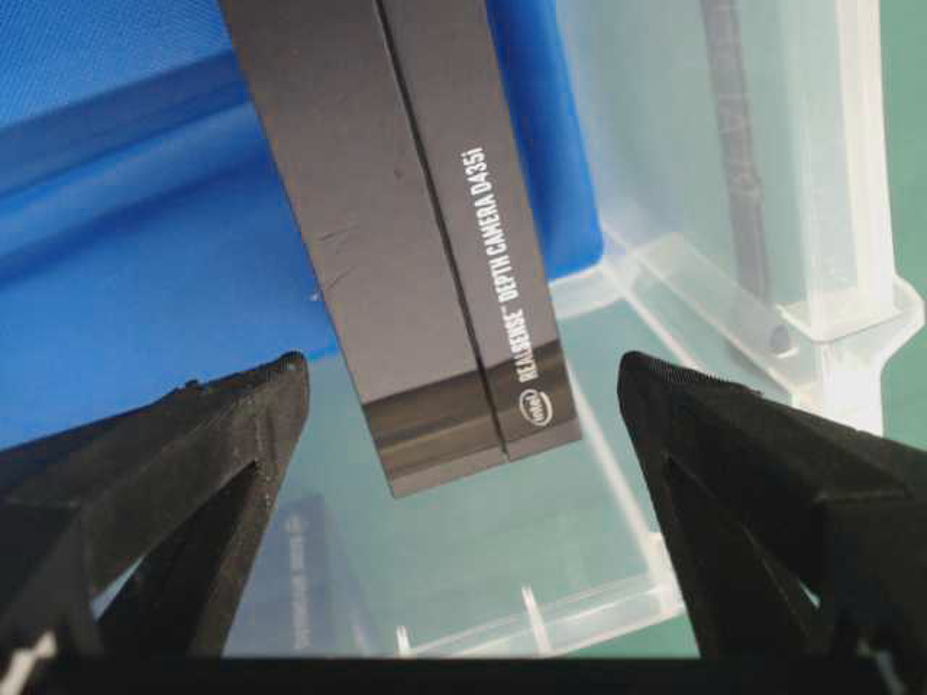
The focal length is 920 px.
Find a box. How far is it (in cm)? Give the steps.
Location: (422, 246)
Edge pixels: (307, 249), (524, 181)
Apparent size = √((524 - 307)² + (249 - 181)²) = 227 px
True size ≈ 5.2 cm
Depth = focal length × true size / apparent size = 920 × 5.2 / 227 = 21.1 cm
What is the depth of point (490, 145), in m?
0.205
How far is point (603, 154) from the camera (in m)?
0.295
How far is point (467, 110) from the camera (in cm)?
20.1
